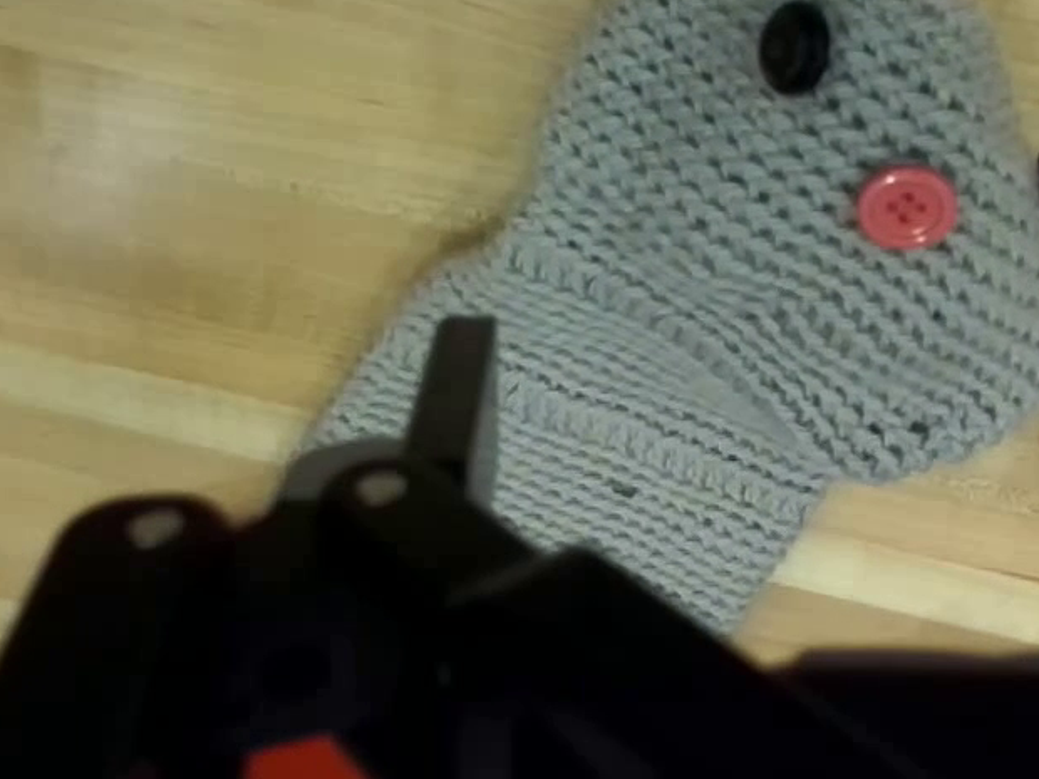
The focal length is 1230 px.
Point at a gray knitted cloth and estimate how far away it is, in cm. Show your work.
Location: (749, 355)
Edge pixels: (550, 113), (1011, 429)
Apparent size = √((1011 - 550)² + (429 - 113)²) = 559 px
True size ≈ 12.8 cm
Depth = focal length · true size / apparent size = 1230 · 12.8 / 559 = 28.2 cm
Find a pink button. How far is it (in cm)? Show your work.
Location: (905, 201)
Edge pixels: (857, 207), (957, 207)
Apparent size = 957 - 857 = 100 px
True size ≈ 1.9 cm
Depth = focal length · true size / apparent size = 1230 · 1.9 / 100 = 23.4 cm
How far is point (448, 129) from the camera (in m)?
0.311
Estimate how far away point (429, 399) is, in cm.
13.0
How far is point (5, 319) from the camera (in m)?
0.374
